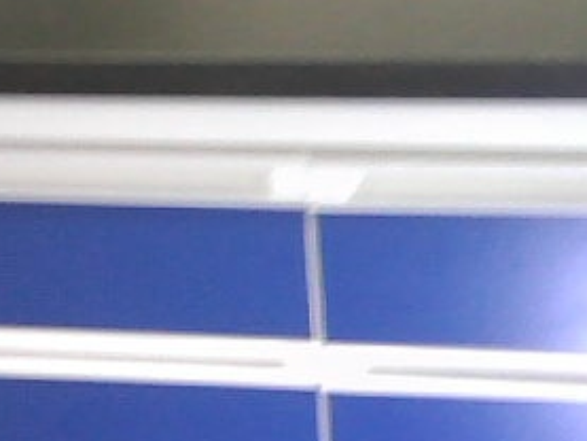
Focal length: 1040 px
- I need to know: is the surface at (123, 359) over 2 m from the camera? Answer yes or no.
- No.
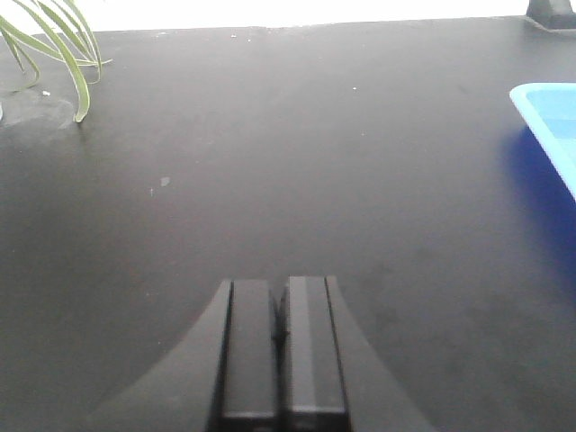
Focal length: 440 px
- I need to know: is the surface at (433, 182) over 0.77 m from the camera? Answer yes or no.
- No.
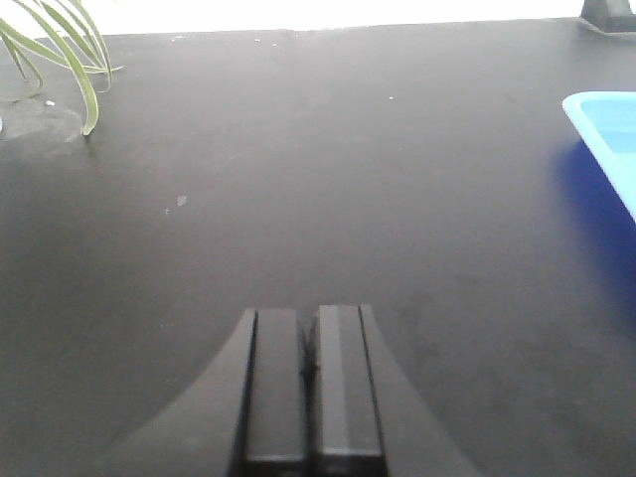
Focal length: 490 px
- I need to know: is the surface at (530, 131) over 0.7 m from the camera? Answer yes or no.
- No.
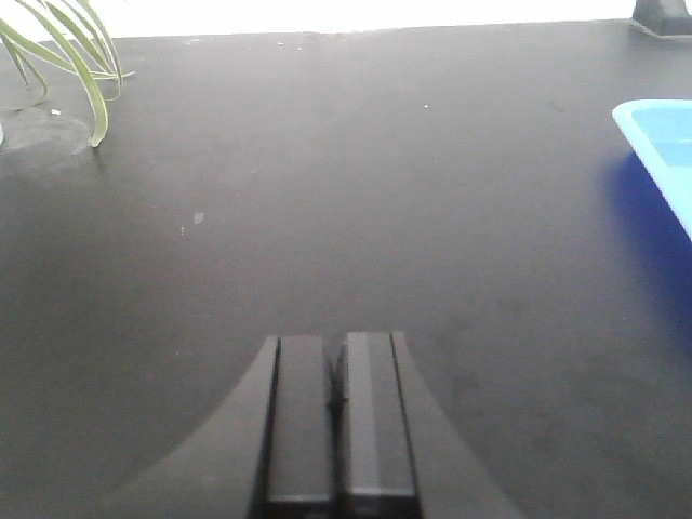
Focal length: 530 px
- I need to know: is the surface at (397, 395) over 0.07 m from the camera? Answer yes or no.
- Yes.
